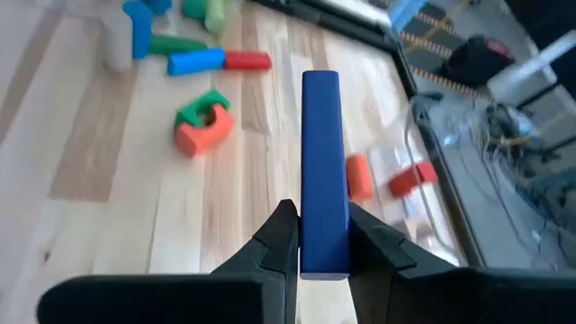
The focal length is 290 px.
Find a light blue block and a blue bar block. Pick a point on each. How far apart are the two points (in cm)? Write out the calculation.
Light blue block: at (140, 48), depth: about 35.0 cm
Blue bar block: at (325, 256), depth: about 8.6 cm
Gap across the image: about 25.6 cm
Depth gap = 35.0 - 8.6 = 26.4 cm
Straight-line distance = sqrt(gap across the image^2 + depth gap^2) = sqrt(25.6^2 + 26.4^2) = 36.8 cm
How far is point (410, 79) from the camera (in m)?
0.619
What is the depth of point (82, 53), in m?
0.333
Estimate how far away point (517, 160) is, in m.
2.593
